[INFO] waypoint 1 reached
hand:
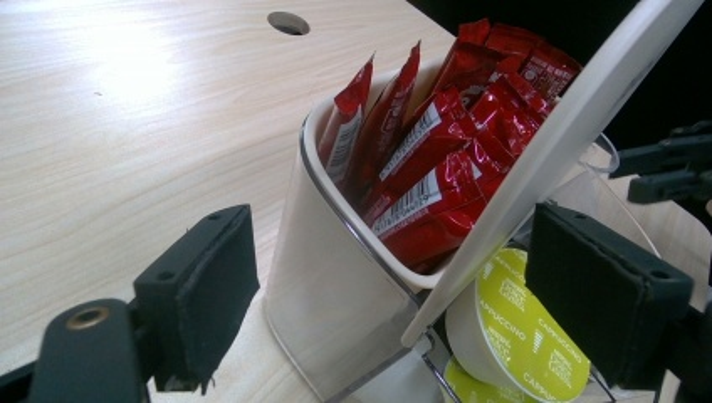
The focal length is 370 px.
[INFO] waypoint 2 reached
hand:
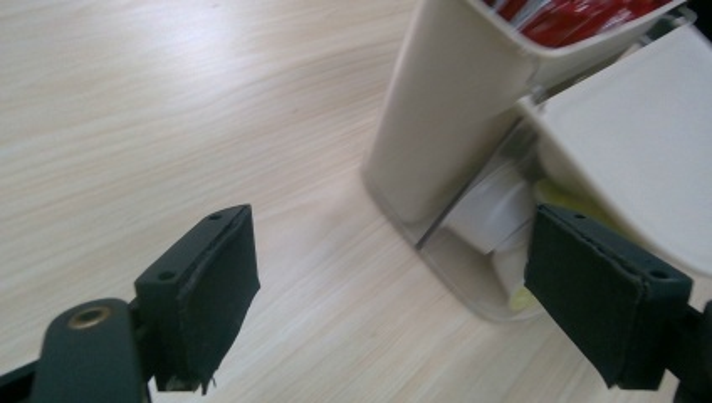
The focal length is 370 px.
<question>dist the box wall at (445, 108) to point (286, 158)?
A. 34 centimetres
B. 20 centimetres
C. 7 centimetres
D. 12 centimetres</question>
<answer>D</answer>
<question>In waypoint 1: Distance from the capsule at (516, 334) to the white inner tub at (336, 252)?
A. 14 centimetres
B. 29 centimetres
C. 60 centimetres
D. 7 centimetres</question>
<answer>D</answer>
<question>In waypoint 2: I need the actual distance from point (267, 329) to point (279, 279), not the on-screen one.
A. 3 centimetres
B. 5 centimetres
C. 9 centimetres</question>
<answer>A</answer>
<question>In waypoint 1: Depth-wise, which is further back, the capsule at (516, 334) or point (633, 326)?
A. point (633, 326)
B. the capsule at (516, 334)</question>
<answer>B</answer>
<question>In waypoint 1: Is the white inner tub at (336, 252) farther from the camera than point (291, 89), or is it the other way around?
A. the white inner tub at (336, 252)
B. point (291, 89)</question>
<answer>B</answer>
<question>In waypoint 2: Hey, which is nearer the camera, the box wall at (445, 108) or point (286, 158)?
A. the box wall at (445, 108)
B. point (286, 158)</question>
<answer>A</answer>
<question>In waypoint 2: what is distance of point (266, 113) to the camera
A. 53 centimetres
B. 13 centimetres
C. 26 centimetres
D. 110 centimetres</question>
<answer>C</answer>
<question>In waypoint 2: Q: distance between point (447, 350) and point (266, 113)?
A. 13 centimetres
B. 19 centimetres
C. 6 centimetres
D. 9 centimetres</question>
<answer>B</answer>
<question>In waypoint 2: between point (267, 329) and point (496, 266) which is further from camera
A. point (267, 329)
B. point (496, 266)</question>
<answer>B</answer>
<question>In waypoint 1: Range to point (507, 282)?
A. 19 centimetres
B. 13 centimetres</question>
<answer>B</answer>
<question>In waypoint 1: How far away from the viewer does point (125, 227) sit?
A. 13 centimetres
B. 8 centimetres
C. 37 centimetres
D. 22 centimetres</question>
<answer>D</answer>
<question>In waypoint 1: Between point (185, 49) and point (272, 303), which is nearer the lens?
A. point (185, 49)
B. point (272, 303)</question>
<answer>B</answer>
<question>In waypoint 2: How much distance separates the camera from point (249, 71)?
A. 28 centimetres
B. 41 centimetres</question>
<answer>A</answer>
